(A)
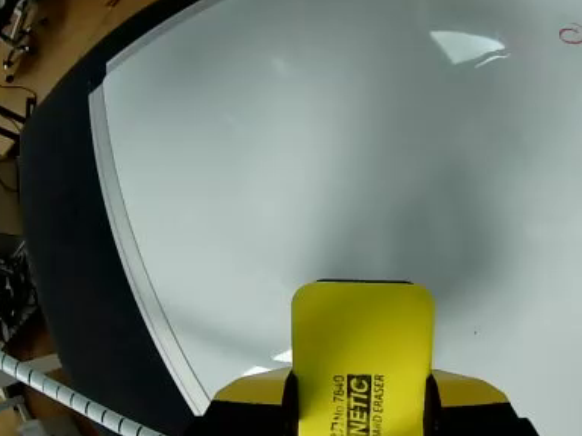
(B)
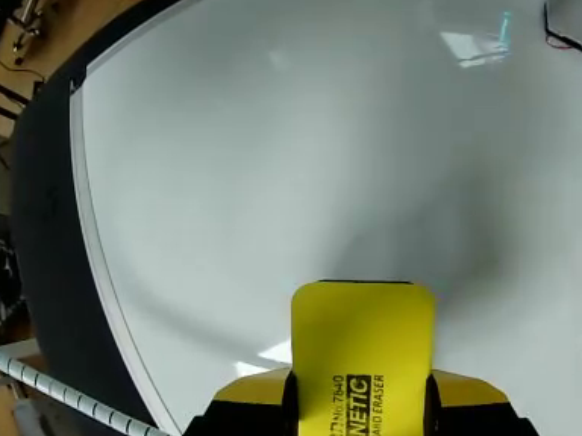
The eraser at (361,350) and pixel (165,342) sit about 13.9 cm from each other.
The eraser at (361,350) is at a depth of 9.3 cm.
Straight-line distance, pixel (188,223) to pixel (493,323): 18.3 cm.
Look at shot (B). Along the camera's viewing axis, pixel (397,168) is 16.3 cm out.
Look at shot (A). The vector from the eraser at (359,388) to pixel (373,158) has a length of 12.3 cm.
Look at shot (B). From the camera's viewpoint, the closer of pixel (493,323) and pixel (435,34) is pixel (493,323).
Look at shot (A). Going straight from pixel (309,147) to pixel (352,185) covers 3.3 cm.
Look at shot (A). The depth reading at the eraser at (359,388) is 9.1 cm.
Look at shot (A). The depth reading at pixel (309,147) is 18.0 cm.
